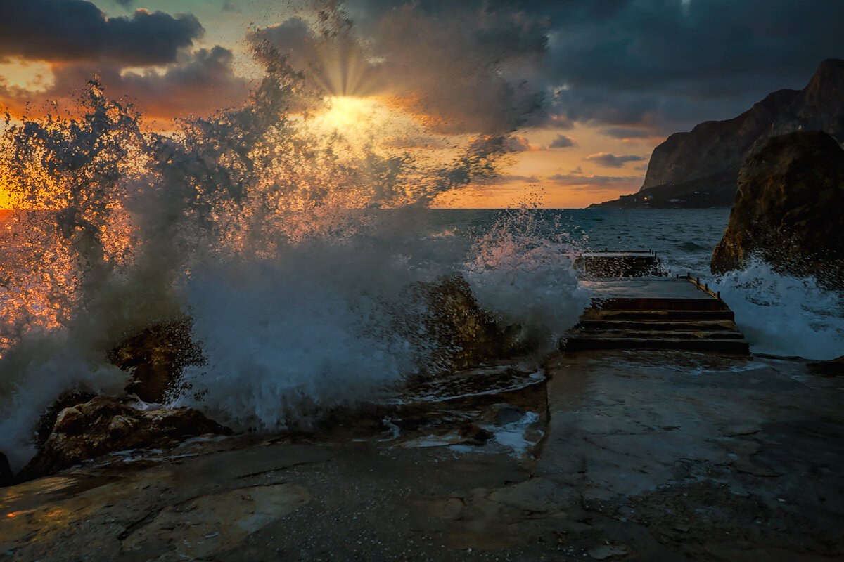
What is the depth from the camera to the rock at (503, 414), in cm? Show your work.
Edges: (481, 413), (524, 413)
Actual size across the view ≈ 36.2 cm
Apparent size = 524 - 481 = 43 px
Focal length ≈ 480 px
Depth = focal length · actual size / apparent size = 480 · 36.2 / 43 = 404.1 cm
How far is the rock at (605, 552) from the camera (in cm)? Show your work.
Edges: (589, 555), (625, 547)
Actual size across the view ≈ 15.6 cm
Apparent size = √((625 - 589)² + (555 - 547)²) = 37 px
Depth = focal length · actual size / apparent size = 480 · 15.6 / 37 = 202.4 cm
